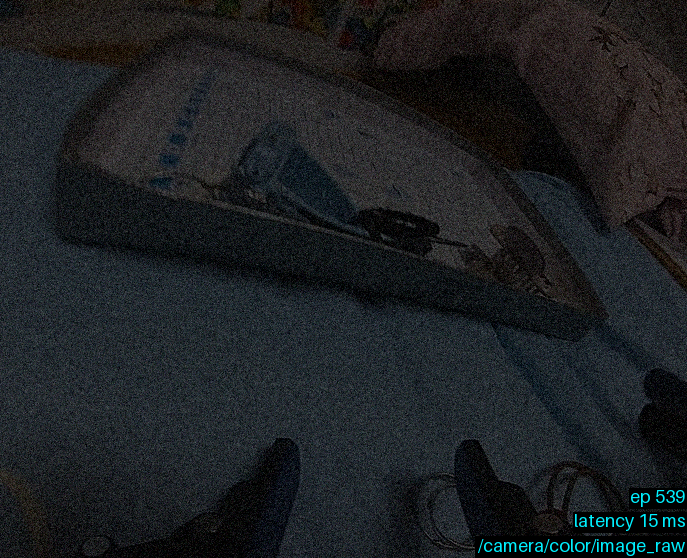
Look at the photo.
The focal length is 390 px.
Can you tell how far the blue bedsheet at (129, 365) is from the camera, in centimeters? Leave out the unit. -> 11.0
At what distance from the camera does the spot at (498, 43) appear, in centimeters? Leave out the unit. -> 55.8
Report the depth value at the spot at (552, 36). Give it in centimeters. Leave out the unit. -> 49.4
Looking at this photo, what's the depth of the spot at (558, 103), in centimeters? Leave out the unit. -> 48.9
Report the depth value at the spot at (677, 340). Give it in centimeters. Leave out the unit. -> 25.9
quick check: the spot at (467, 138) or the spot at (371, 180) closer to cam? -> spot at (371, 180)
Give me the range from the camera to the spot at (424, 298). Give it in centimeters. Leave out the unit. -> 19.1
